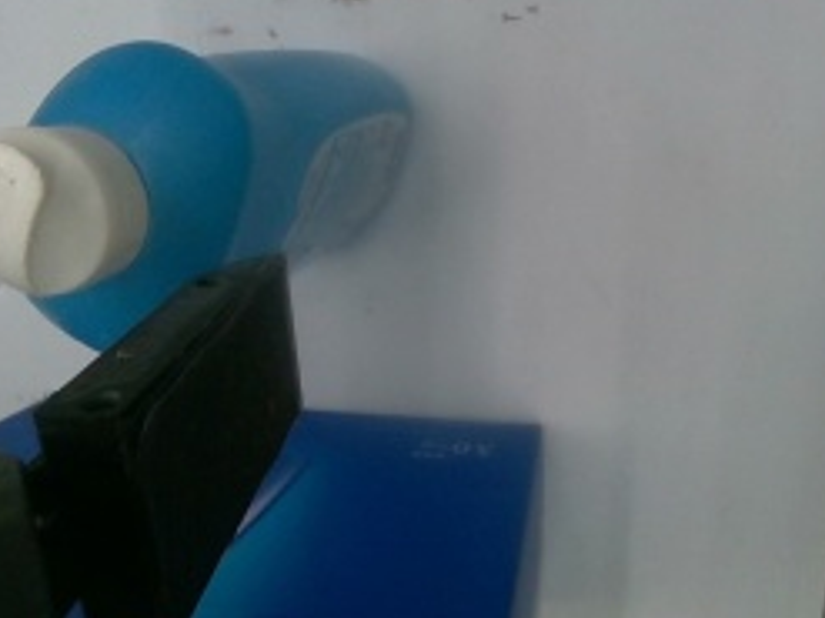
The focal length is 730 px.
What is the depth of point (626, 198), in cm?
31.7
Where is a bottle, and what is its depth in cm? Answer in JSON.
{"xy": [192, 162], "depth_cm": 15.7}
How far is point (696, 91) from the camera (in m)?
0.31
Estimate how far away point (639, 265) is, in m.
0.32
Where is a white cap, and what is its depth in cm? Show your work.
Position in the image: (48, 215)
Endpoints: (48, 128), (48, 295)
Apparent size = 295 - 128 = 167 px
Real size: about 3.2 cm
Depth = focal length * real size / apparent size = 730 * 3.2 / 167 = 14.0 cm
